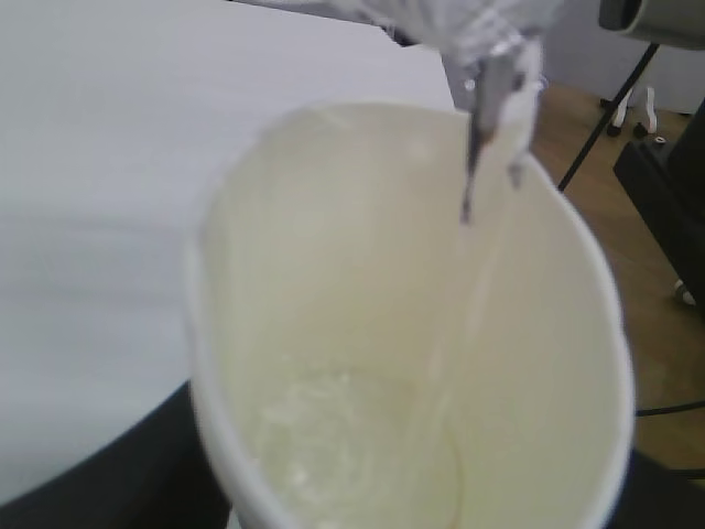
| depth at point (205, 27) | 43.5 cm |
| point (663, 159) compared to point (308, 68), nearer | point (663, 159) |
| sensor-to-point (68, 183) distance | 27.7 cm |
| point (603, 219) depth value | 158.4 cm |
